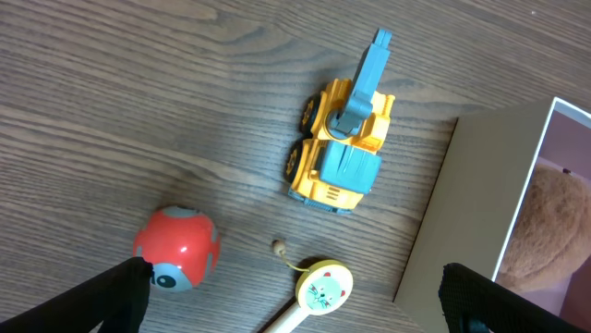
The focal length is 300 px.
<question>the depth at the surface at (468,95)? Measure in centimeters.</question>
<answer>29.3</answer>
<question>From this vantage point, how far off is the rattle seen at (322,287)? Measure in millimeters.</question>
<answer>247</answer>
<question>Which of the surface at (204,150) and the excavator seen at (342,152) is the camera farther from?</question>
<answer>surface at (204,150)</answer>
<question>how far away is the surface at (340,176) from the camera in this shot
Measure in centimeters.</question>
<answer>19.9</answer>
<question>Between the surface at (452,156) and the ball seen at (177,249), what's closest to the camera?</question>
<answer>ball seen at (177,249)</answer>
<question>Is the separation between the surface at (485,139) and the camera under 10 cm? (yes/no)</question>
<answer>No</answer>
